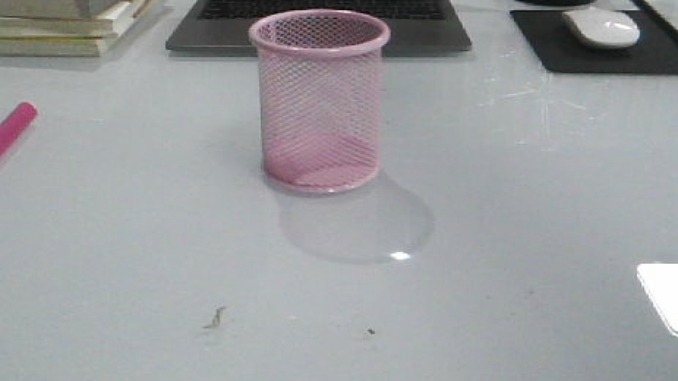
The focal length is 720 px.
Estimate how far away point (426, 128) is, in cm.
56.1
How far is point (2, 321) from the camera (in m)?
0.356
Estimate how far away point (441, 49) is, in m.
0.697
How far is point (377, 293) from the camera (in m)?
0.376
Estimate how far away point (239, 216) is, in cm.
44.6
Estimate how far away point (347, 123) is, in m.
0.447
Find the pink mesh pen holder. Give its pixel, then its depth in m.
(319, 69), 0.428 m
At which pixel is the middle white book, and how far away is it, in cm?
(112, 21), 71.3 cm
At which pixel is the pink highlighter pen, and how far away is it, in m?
(19, 119), 0.542 m
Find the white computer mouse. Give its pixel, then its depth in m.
(599, 28), 0.705 m
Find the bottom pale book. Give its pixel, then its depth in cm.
(94, 47), 70.5 cm
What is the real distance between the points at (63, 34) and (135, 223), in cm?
34.4
